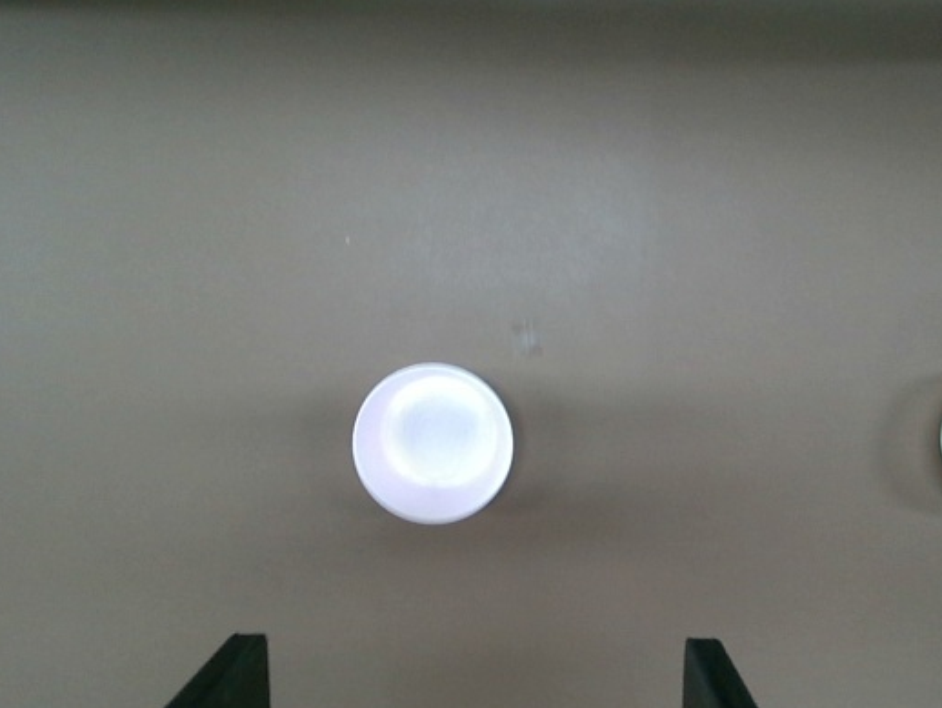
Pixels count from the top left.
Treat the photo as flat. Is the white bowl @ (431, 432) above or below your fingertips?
Above.
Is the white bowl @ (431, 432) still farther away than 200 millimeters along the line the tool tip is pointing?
Yes.
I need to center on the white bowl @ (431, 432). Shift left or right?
Left.
